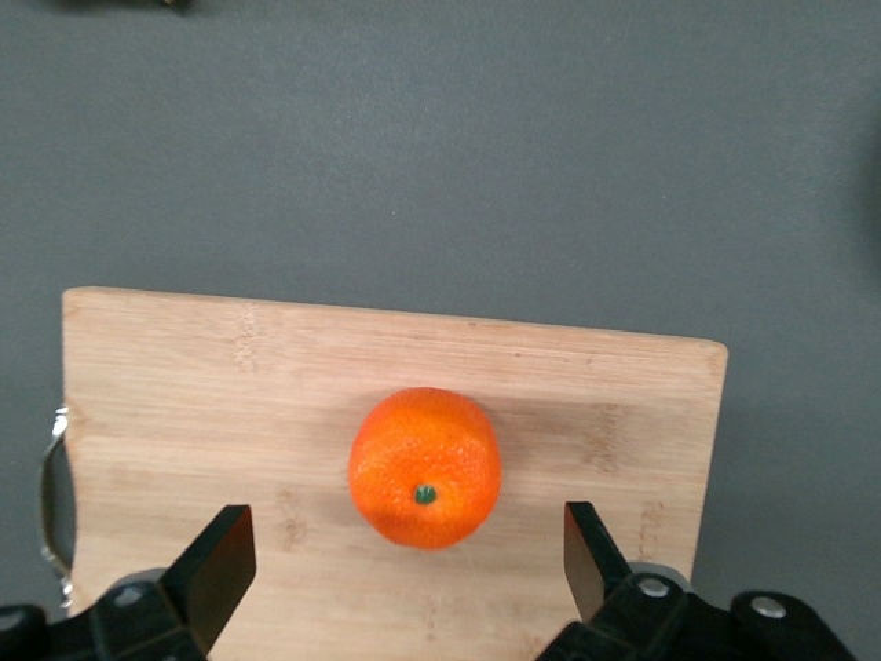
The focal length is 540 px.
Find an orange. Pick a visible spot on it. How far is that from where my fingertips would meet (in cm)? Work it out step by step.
Where the fingertips would meet: pixel (411, 538), depth ~ 16.4 cm
Orange: pixel (423, 460), depth ~ 21.7 cm
Forward = object depth - fingertip depth = 21.7 - 16.4 = 5.3 cm
Right of the fingertips ~ 0.2 cm
Down from the fingertips ~ -1.2 cm
Distance = sqrt(forward**2 + right**2 + down**2) = sqrt(5.3**2 + 0.2**2 + (-1.2)**2) = 5.4 cm
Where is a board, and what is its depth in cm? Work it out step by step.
Location: (209, 402)
Opposite edges: (72, 467), (699, 516)
Apparent size = sqrt((699 - 72)**2 + (516 - 467)**2) = 629 px
True size ~ 32.8 cm
Distance from the camera = focal length * true size / apparent size = 540 * 32.8 / 629 = 28.2 cm
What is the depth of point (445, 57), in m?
0.26
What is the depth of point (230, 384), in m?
0.27
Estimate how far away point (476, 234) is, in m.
0.27
